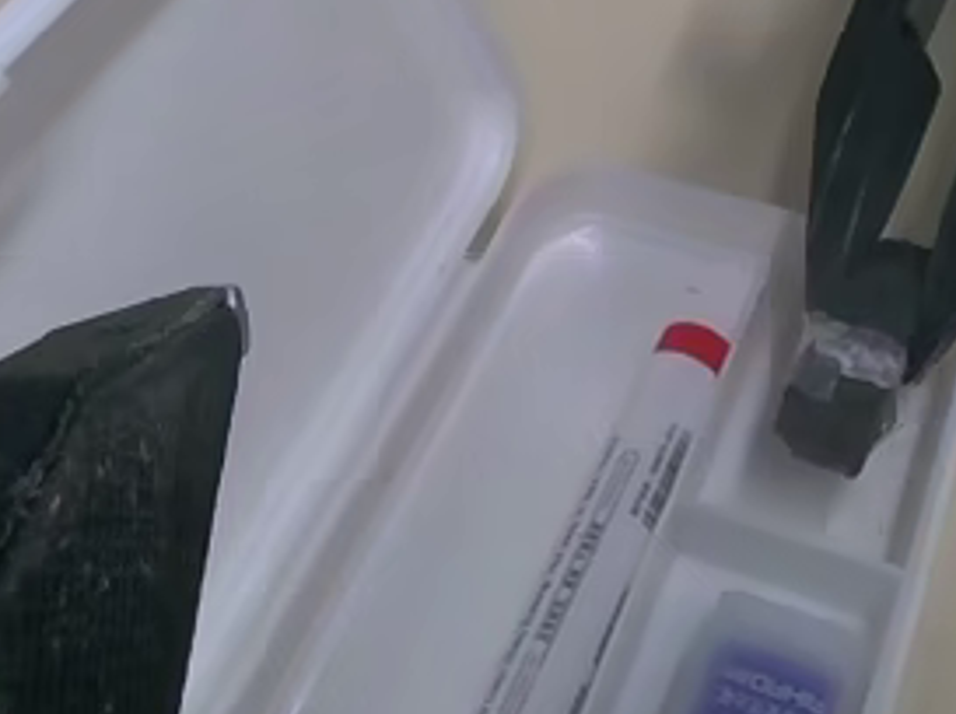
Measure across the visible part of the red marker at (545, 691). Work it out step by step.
Actual size ≈ 1.3 cm
Edges: (498, 671), (578, 706)
Apparent size = √((578 - 498)² + (706 - 671)²) = 87 px
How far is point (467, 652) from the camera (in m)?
0.21
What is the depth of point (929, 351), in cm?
21.1
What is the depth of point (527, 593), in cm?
21.7
